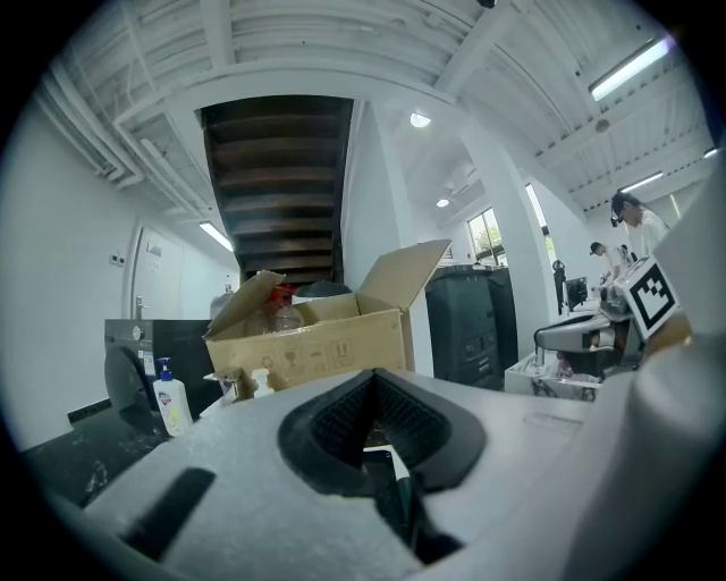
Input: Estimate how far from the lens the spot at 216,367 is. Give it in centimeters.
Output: 32.5
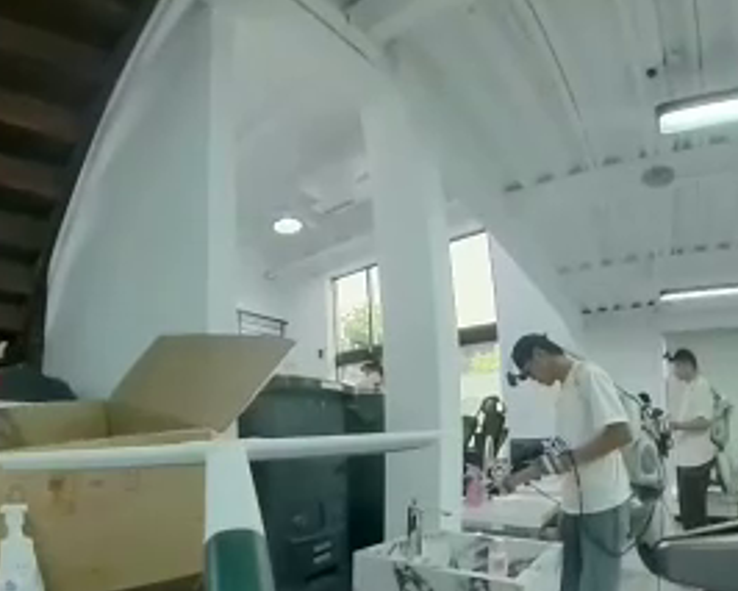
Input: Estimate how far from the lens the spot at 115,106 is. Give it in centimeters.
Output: 186.4
